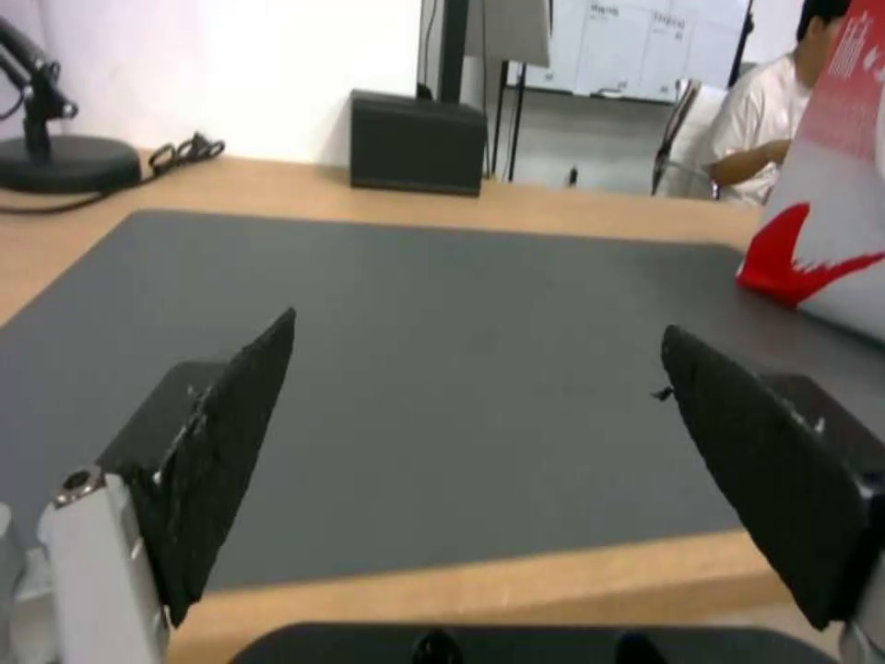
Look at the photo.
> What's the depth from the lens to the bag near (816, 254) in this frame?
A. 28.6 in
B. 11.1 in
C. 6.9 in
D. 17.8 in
D
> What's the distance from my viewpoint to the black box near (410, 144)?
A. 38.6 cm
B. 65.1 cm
B
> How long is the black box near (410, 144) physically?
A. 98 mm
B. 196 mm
B
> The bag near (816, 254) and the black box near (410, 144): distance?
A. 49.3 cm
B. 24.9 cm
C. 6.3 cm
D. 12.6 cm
A
